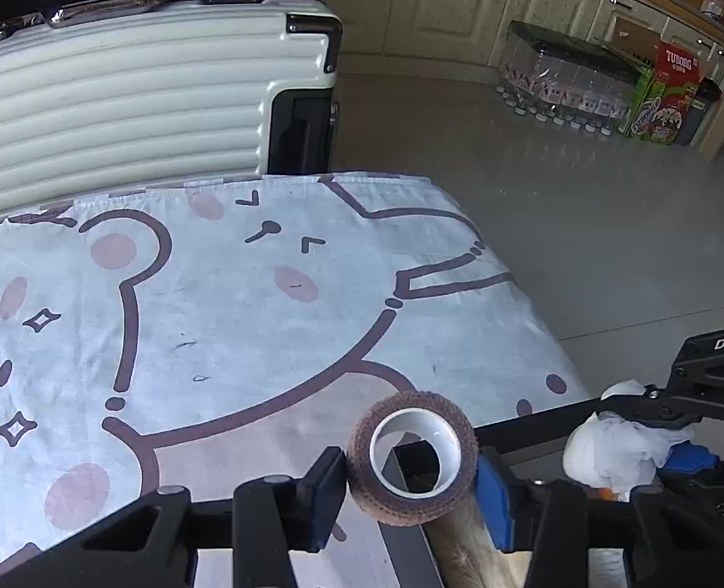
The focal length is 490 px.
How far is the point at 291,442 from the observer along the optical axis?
0.982 feet

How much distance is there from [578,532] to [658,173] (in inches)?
58.21

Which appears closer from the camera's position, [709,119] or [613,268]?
[613,268]

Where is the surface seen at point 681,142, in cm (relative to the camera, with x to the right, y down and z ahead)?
(118.5, -61.5, 149.0)

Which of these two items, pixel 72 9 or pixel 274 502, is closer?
pixel 274 502

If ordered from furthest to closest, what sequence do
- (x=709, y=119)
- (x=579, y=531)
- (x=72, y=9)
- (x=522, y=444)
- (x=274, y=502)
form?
(x=709, y=119)
(x=72, y=9)
(x=522, y=444)
(x=274, y=502)
(x=579, y=531)

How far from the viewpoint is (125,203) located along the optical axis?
44.3 cm

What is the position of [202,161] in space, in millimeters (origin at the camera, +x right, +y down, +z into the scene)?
(-168, -141, 479)

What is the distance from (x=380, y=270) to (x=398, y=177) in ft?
0.522

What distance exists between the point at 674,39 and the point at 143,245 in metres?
1.936

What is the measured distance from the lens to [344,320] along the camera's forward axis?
38.3 centimetres

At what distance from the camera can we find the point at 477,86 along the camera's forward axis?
1.409 m

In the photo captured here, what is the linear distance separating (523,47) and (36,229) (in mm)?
1276

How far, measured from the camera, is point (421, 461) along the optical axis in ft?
0.788

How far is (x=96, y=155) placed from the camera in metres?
0.427

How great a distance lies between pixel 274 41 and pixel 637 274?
0.752 metres

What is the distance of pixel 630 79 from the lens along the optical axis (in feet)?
3.974

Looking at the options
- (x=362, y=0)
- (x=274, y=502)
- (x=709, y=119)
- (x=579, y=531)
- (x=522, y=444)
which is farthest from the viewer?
(x=709, y=119)

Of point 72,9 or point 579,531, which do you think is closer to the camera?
point 579,531

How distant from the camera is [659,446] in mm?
192

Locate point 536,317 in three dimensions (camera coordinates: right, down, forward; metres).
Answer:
(0.160, 0.020, 0.426)

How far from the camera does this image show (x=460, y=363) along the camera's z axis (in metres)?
0.367

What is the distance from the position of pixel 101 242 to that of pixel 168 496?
390 millimetres
